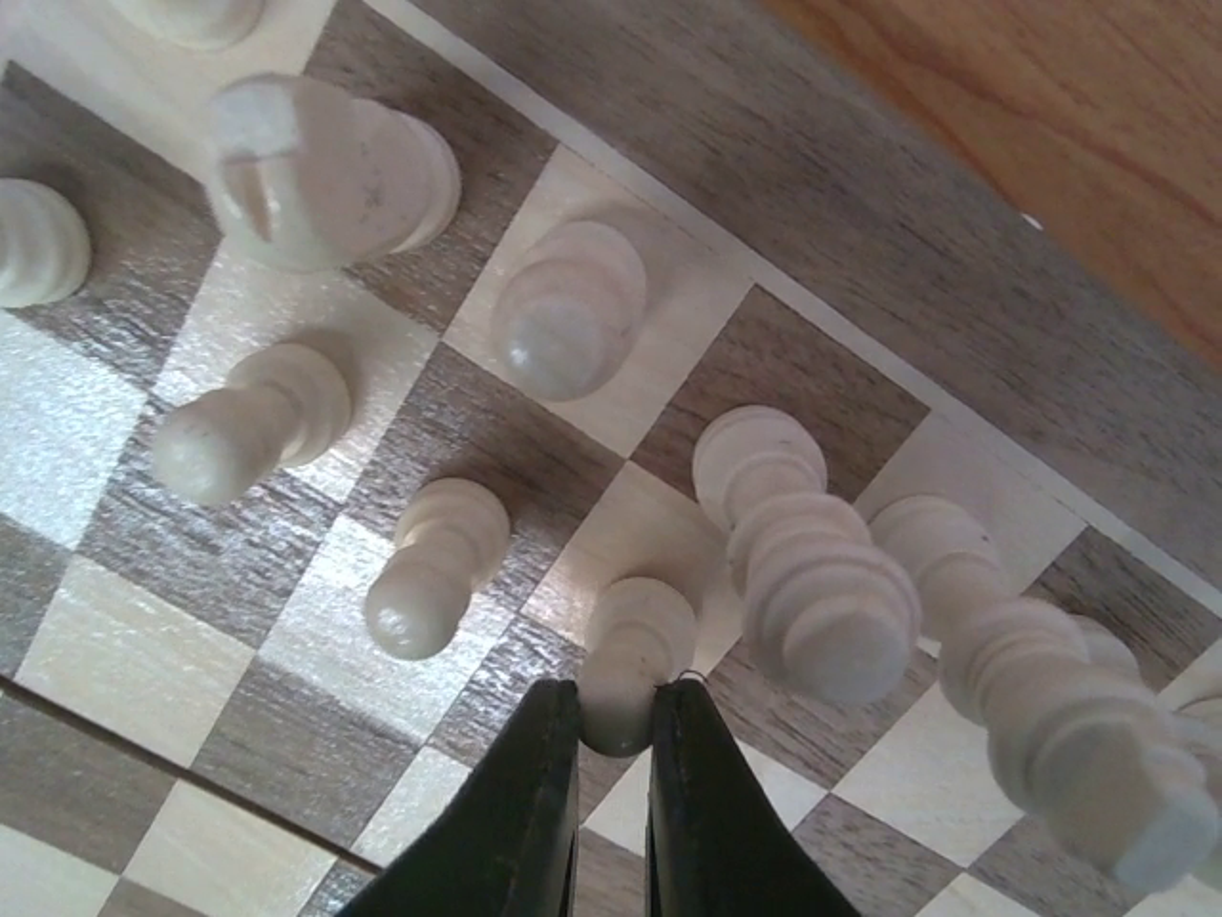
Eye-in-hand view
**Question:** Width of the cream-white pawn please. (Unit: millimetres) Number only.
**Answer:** 12

